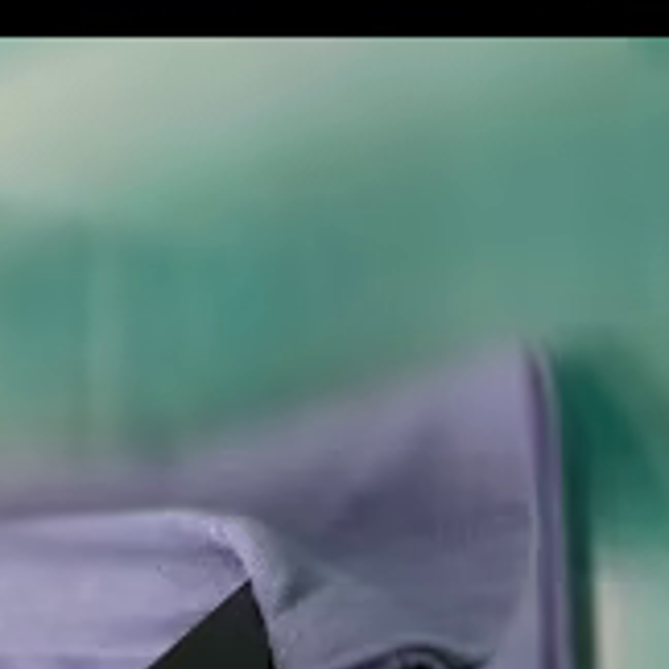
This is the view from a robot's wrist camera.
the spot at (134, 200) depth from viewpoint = 34.2 centimetres
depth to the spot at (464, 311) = 27.3 centimetres
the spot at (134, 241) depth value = 34.0 centimetres
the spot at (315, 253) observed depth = 30.1 centimetres
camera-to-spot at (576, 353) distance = 25.6 centimetres
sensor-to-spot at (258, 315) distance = 30.9 centimetres
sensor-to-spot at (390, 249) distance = 28.7 centimetres
